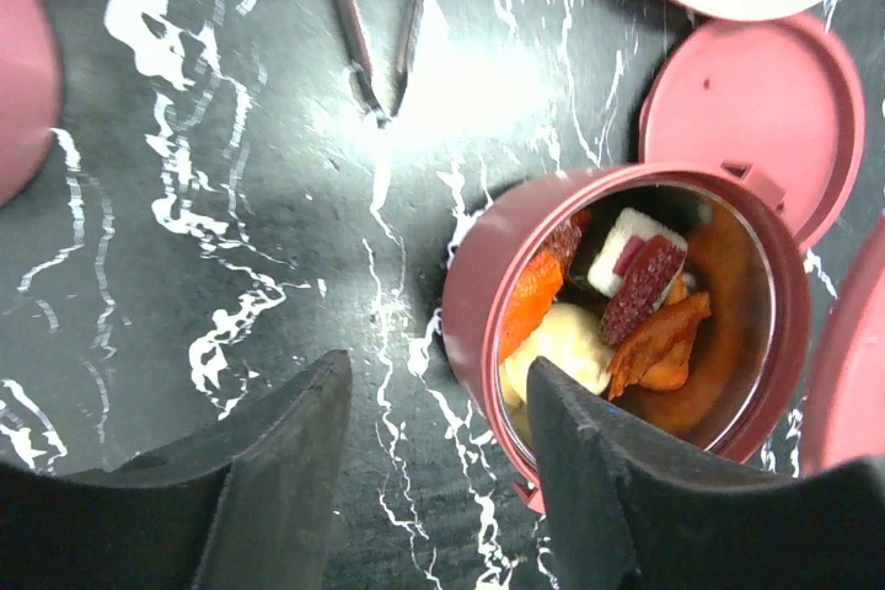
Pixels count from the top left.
> Is the lid at <752, 105> closer to the image's right edge than to its left edge? Answer in JSON.
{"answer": "yes"}
> To move the food-filled bowl at <720, 412> away from the middle of the image, do I slide it right or left? Answer in JSON.
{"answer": "right"}
